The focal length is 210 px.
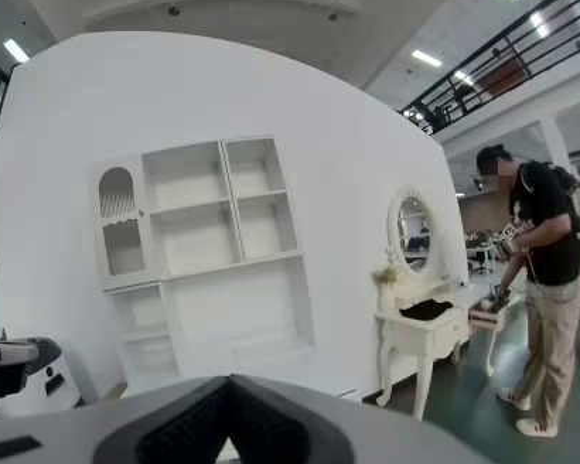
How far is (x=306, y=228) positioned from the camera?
4.501 feet

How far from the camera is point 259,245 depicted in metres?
1.254

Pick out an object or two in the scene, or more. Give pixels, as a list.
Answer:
- hutch (200, 266)

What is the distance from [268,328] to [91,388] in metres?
1.223

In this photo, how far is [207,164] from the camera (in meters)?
1.215

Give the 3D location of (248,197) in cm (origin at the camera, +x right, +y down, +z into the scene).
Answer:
(-19.4, -16.9, 102.4)

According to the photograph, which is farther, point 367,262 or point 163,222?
point 367,262

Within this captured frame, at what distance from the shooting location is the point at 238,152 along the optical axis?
45.77 inches

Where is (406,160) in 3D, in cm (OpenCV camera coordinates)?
(100.2, -61.7, 183.1)

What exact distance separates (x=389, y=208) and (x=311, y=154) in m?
0.704

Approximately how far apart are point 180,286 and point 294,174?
3.218 ft

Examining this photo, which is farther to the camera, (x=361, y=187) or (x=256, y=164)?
(x=361, y=187)

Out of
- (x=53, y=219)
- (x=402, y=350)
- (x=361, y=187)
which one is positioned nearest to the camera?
(x=53, y=219)

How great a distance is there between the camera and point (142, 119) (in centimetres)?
109.1

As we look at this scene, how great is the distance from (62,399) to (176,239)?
1109 mm

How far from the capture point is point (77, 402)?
537mm

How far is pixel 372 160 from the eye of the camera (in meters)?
1.673

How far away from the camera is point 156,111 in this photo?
1131mm
